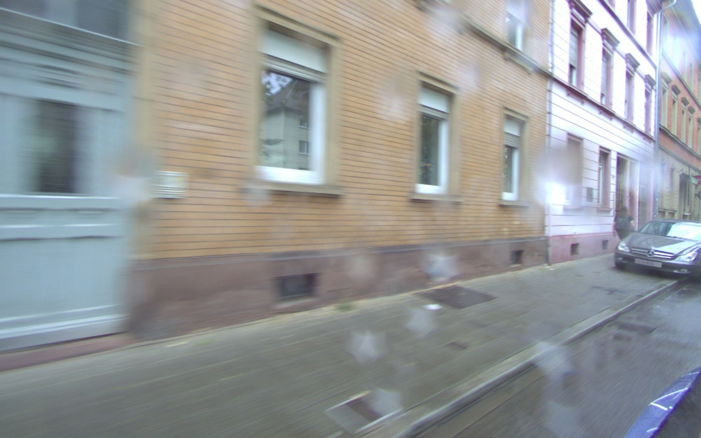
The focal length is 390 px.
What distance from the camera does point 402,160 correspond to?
6.12 meters

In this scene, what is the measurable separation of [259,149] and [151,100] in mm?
1213

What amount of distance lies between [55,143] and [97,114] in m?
0.43

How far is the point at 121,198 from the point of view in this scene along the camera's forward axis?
376 cm

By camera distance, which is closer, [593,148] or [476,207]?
[476,207]

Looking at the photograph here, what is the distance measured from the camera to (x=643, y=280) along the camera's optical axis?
9409mm

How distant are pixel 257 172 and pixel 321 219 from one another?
1.01m

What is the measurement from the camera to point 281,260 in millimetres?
4603

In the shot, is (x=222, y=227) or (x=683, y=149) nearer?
(x=222, y=227)

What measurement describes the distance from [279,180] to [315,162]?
742mm

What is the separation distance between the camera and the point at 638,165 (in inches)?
615

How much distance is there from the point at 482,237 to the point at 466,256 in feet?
2.60

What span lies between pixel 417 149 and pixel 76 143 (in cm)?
462

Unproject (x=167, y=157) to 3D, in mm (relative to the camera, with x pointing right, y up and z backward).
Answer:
(-1821, 589, -3854)

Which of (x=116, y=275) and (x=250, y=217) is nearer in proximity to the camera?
(x=116, y=275)

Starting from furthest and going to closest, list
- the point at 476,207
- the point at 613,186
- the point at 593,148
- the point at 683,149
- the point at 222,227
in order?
the point at 683,149
the point at 613,186
the point at 593,148
the point at 476,207
the point at 222,227

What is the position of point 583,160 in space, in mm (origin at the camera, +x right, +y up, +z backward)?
(6917, 1682, -11376)

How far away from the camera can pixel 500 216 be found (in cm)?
822

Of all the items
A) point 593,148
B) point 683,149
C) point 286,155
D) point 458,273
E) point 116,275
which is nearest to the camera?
point 116,275

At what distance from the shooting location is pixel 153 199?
3.76 m

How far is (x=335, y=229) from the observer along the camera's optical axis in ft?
17.3

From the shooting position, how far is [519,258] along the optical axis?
29.4ft

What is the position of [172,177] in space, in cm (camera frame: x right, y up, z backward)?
(-179, 40, -389)
